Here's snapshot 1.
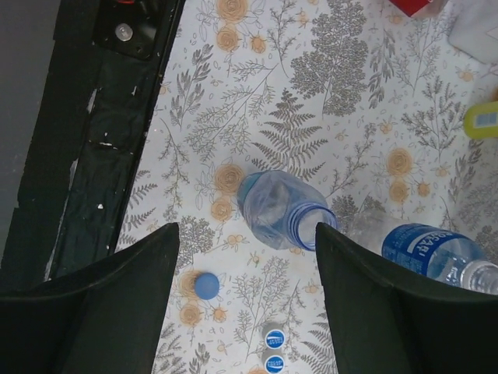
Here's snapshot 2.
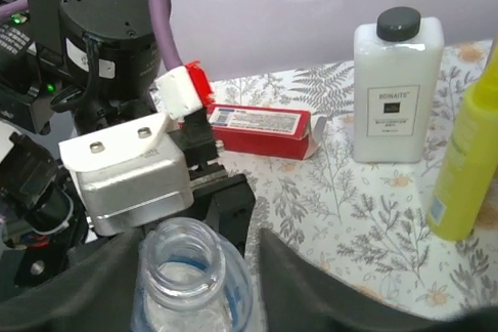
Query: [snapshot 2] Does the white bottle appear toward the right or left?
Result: right
